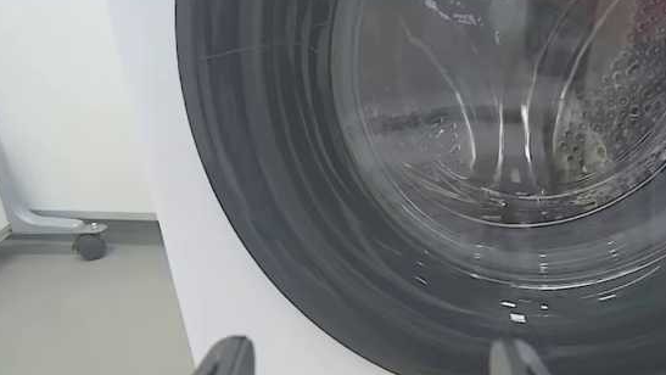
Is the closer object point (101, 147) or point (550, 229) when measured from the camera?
point (550, 229)

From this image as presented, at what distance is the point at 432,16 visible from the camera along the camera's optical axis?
426 millimetres

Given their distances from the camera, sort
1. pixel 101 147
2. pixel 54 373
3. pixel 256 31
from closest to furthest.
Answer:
pixel 256 31
pixel 54 373
pixel 101 147

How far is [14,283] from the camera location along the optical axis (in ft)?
3.741

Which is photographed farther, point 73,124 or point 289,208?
point 73,124

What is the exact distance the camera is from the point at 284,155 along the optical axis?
0.422m

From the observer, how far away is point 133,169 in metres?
1.203

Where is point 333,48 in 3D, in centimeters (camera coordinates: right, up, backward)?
(0.1, 9.2, -42.0)

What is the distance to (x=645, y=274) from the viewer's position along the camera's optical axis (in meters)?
0.401

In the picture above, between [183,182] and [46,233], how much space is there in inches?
38.19

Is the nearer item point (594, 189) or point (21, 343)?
point (594, 189)

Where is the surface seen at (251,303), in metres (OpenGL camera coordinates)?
(-0.066, -0.097, -0.492)

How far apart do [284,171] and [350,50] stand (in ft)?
0.308

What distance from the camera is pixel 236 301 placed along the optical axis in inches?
19.45

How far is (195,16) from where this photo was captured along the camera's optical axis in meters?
0.388

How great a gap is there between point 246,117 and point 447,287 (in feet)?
0.619

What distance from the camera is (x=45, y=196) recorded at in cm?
127.9

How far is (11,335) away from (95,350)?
0.161 meters

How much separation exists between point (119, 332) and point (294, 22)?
2.355 ft

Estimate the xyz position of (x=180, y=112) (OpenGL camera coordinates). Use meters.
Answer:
(-0.105, 0.050, -0.438)

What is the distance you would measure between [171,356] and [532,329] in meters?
0.623

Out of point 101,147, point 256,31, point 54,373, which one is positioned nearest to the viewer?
point 256,31

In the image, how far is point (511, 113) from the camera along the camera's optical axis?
0.446 metres
